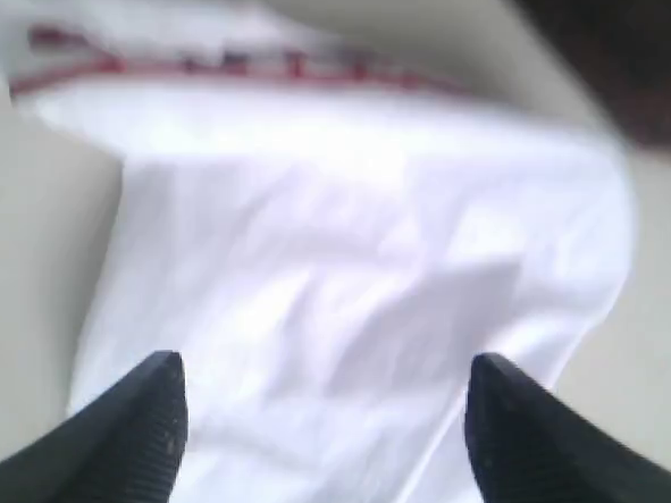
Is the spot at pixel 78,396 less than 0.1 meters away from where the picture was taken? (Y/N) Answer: N
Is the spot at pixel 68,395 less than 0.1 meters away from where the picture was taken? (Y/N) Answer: N
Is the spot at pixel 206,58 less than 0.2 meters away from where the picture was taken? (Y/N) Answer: N
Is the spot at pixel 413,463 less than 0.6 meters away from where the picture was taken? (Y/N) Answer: Y
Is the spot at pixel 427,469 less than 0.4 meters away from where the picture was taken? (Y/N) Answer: Y
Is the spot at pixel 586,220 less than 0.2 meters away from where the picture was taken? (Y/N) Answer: N
